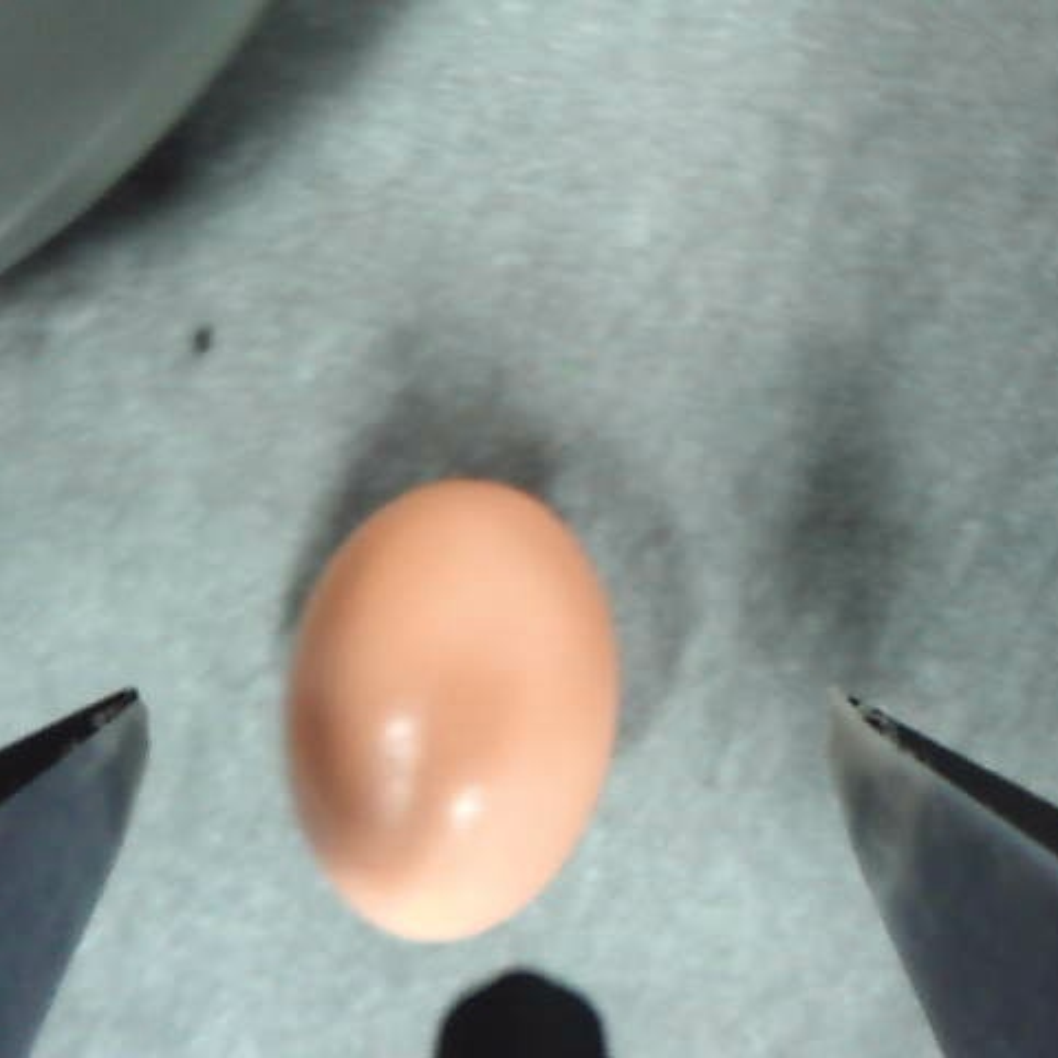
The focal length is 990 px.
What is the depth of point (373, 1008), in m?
0.157
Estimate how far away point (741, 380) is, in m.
0.147
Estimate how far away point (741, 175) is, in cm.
14.5
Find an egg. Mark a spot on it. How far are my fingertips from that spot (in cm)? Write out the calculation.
Where the fingertips would meet: at (508, 717), depth ≈ 13.4 cm
Egg: at (455, 660), depth ≈ 11.6 cm
Ahead = object depth - fingertip depth = 11.6 - 13.4 = -1.8 cm
Right of the fingertips ≈ -0.6 cm
Down from the fingertips ≈ -1.0 cm
Total distance = √(ahead² + right² + down²) = √((-1.8)² + (-0.6)² + (-1.0)²) = 2.1 cm
